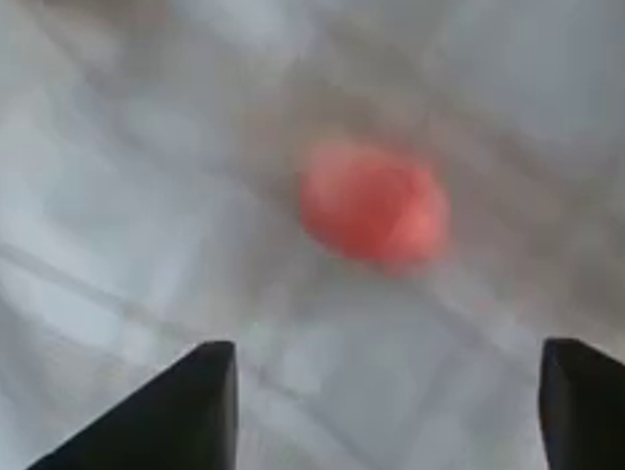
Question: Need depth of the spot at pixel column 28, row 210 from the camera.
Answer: Approximately 6.9 inches.

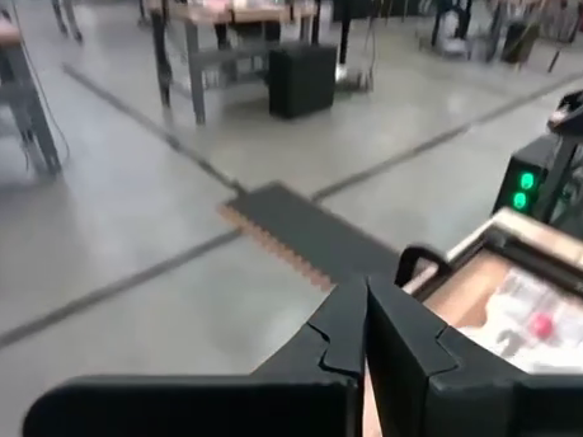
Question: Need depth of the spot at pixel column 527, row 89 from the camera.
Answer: Approximately 179.9 inches.

